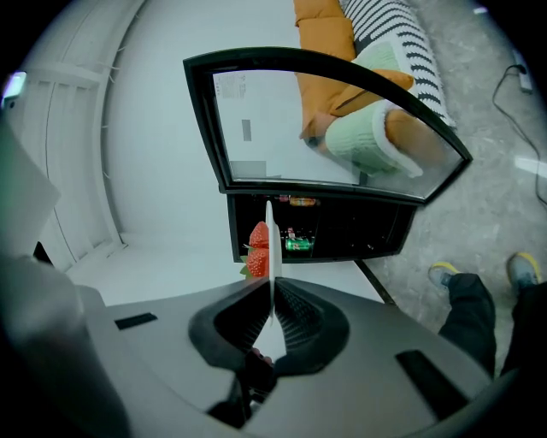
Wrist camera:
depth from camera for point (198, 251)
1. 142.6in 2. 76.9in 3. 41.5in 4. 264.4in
3.
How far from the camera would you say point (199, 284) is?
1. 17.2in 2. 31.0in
2.
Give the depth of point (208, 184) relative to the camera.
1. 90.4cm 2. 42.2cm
1.
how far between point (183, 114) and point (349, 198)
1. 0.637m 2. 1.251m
2.
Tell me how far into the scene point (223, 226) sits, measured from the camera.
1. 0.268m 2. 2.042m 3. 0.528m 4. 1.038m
4.
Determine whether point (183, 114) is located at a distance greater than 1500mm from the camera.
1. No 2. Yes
1.
